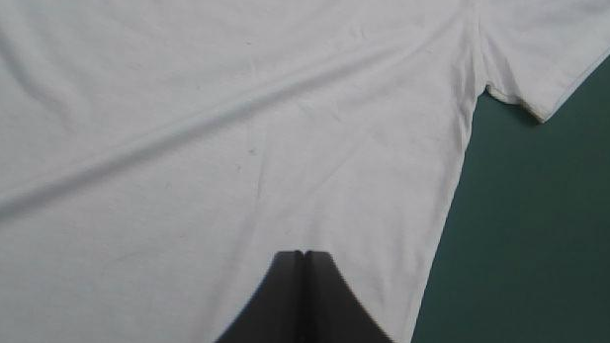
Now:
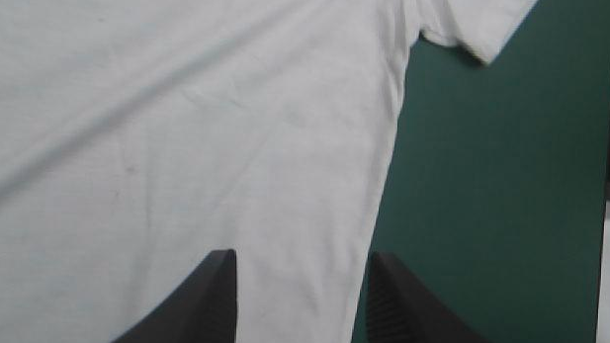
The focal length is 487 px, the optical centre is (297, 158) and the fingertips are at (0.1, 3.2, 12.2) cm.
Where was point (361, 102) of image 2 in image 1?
[434, 134]
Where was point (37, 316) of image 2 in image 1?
[162, 250]
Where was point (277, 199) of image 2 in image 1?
[360, 198]
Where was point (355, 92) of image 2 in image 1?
[430, 125]
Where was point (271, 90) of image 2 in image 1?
[364, 112]
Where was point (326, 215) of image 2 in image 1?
[399, 221]
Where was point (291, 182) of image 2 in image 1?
[372, 186]
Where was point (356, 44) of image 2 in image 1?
[433, 89]
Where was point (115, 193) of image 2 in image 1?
[237, 167]
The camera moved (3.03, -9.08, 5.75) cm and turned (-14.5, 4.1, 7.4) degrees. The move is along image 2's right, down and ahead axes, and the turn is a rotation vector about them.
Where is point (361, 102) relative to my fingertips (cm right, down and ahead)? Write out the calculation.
Match in image 1: (434, 134)
Lens distortion: small
Corrected for the turn = (434, 134) rotated by (14.5, -4.1, -7.4) degrees = (390, -8)
Parallax in y = -8 - 102 = -110 px
Pixels from centre = -8 - 158 = -166 px
Depth = (focal length * move down - pixels from centre * move ahead) / parallax = (487 * (-9.08) - (-166) * 5.75) / (-110) = (-4421.96 - (-954.5)) / (-110) = -3467.46 / (-110) = 31.5 cm
Right of the camera = (x - centre x) * depth / focal length = (361 - 297) * 31.5 / 487 = 4.1 cm
Down from the camera = (y - centre y) * depth / focal length = (102 - 158) * 31.5 / 487 = -3.6 cm
From the fingertips = (right, down, depth) - fingertips = (4.1, -3.6, 31.5) - (0.1, 3.2, 12.2) = (4.0, -6.8, 19.3) cm
If I closed now, would that point be between the fingertips? no
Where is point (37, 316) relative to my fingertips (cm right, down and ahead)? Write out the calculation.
Match in image 1: (162, 250)
Lens distortion: small
Corrected for the turn = (162, 250) rotated by (14.5, -4.1, -7.4) degrees = (132, 145)
Parallax in y = 145 - 316 = -171 px
Pixels from centre = 145 - 158 = -13 px
Depth = (focal length * move down - pixels from centre * move ahead) / parallax = (487 * (-9.08) - (-13) * 5.75) / (-171) = (-4421.96 - (-74.75)) / (-171) = -4347.21 / (-171) = 25.4 cm
Right of the camera: about -13.4 cm
Down from the camera: about 8.2 cm
From the fingertips = (right, down, depth) - fingertips = (-13.4, 8.2, 25.4) - (0.1, 3.2, 12.2) = (-13.5, 5.0, 13.2) cm
If I closed now, would that point be between the fingertips? no
